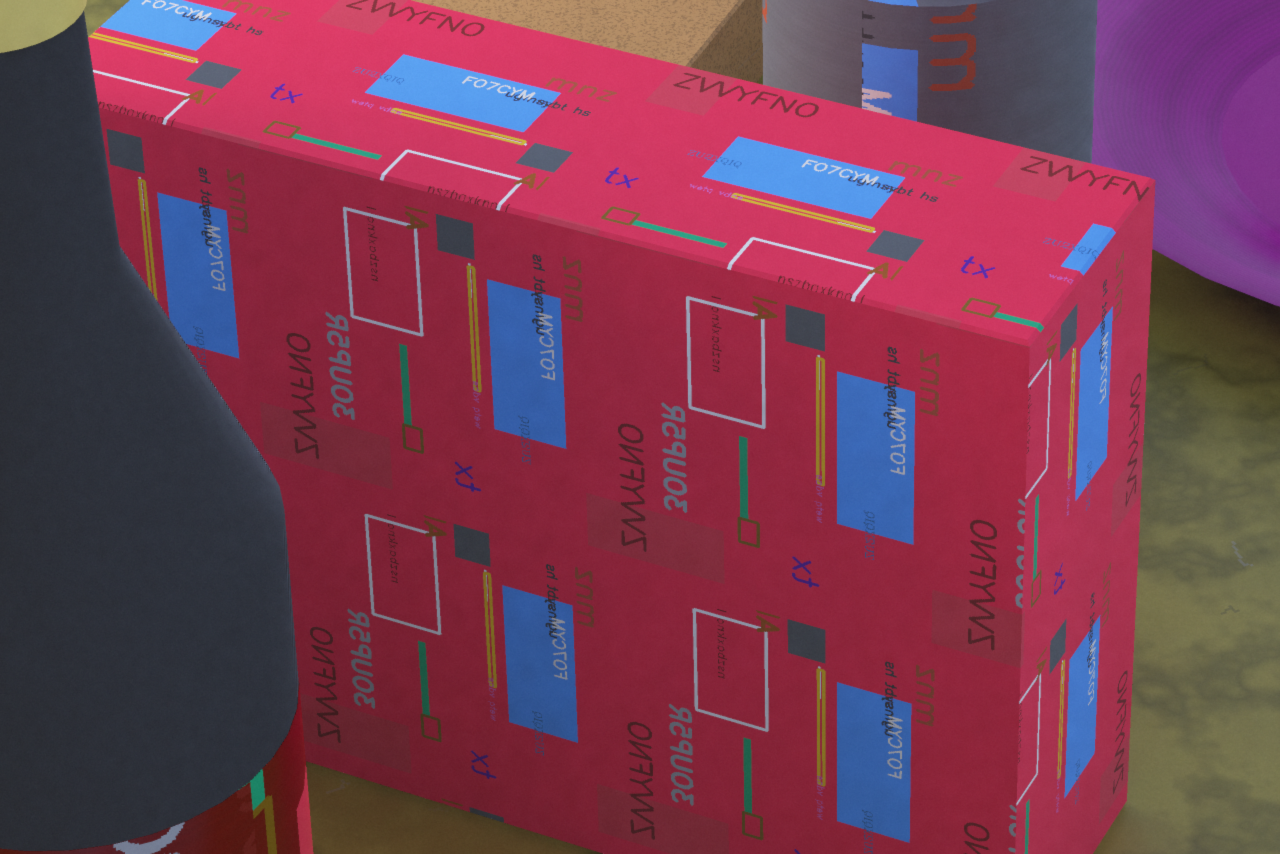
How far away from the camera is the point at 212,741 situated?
2.525 feet

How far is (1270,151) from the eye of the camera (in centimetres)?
120.0

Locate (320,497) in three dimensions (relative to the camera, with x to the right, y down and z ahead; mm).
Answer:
(-65, 14, 975)

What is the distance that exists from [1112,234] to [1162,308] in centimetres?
25.6

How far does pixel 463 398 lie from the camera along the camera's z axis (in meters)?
0.942

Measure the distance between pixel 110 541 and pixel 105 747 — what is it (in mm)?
35

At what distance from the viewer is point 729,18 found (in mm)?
1210

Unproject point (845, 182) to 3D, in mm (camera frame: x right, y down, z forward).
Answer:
(39, -46, 915)

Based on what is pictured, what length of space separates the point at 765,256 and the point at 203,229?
12.2cm

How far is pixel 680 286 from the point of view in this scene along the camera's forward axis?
2.955ft

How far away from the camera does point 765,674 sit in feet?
3.099

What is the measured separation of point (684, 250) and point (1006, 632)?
95 millimetres

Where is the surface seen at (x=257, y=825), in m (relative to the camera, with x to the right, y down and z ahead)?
(-0.062, 0.065, 0.788)

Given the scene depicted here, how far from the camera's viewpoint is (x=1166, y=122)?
1203 mm

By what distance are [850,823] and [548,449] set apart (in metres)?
0.097

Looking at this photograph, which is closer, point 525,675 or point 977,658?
point 977,658

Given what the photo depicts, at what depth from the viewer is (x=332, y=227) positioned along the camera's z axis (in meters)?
0.933

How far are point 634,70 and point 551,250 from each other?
56 millimetres

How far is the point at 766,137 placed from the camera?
36.55 inches
